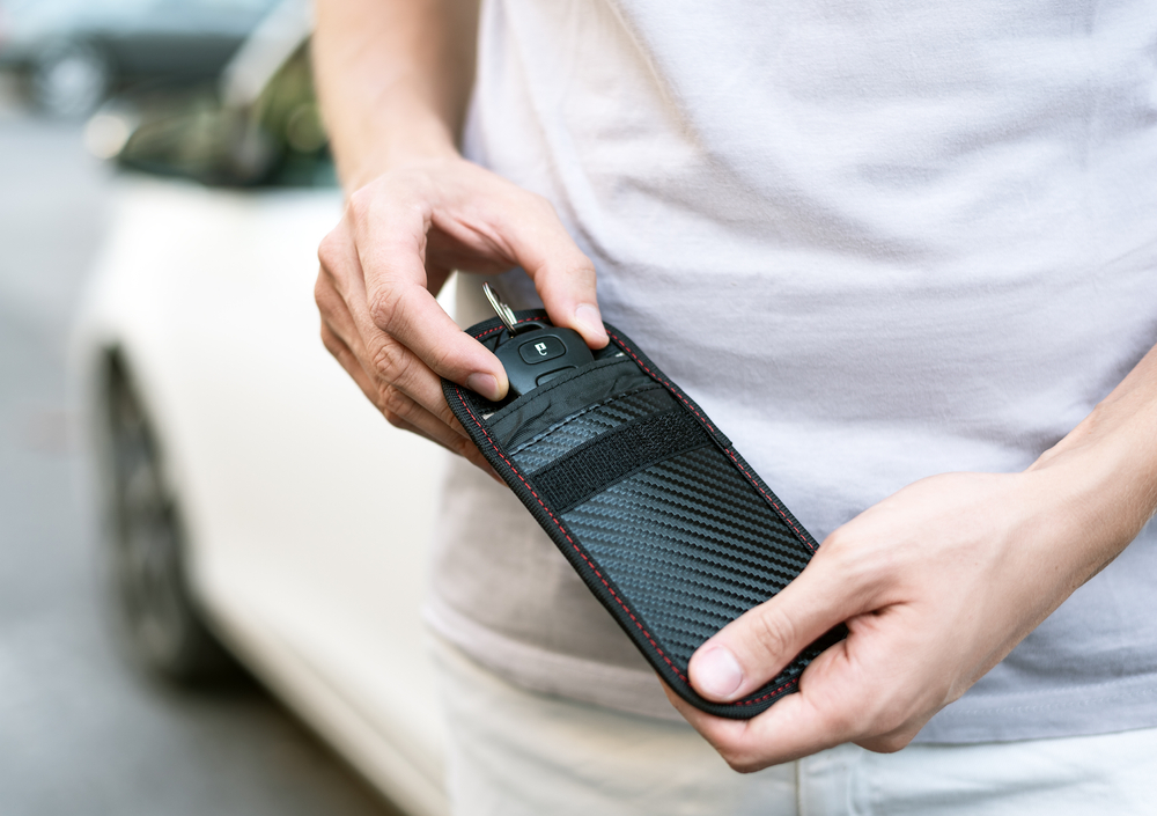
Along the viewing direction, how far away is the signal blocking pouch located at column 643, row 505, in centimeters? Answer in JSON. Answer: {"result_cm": 46.0}
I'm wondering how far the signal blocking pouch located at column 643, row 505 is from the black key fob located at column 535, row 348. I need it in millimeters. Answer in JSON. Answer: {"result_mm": 56}
